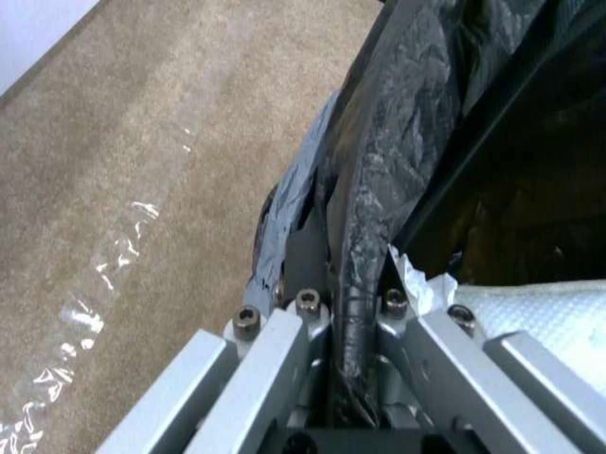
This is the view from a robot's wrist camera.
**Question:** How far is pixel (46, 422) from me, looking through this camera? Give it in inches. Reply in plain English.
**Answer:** From where the picture was taken, pixel (46, 422) is about 12.9 inches away.

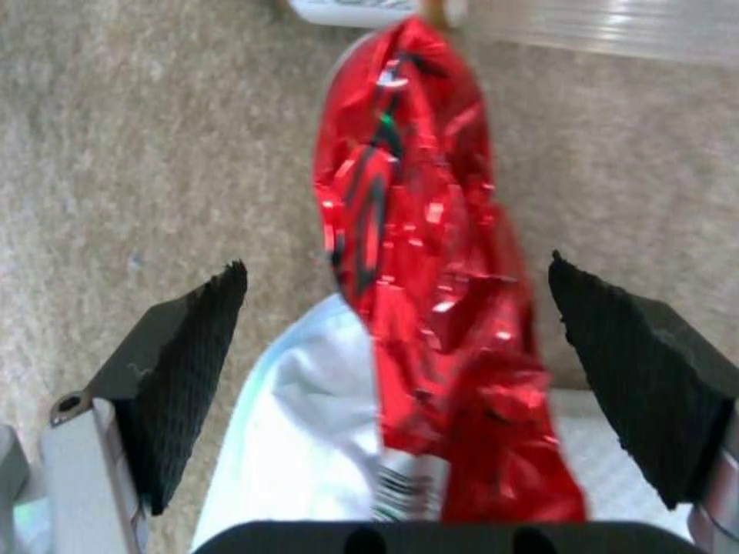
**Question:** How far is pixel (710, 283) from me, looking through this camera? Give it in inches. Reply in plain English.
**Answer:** From where the picture was taken, pixel (710, 283) is about 4.5 inches away.

